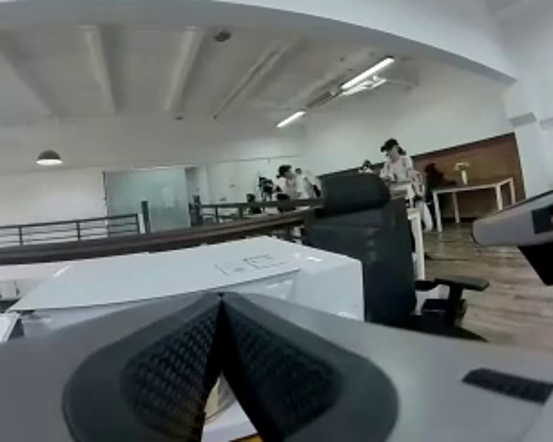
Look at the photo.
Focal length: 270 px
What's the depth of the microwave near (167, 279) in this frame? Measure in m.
about 0.360 m
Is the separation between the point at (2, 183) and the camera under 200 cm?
nope
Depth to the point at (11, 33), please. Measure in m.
about 1.707 m
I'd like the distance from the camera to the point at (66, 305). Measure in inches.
about 9.8 in
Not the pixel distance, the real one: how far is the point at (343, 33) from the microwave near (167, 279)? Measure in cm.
about 197.6 cm
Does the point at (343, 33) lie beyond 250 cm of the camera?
nope
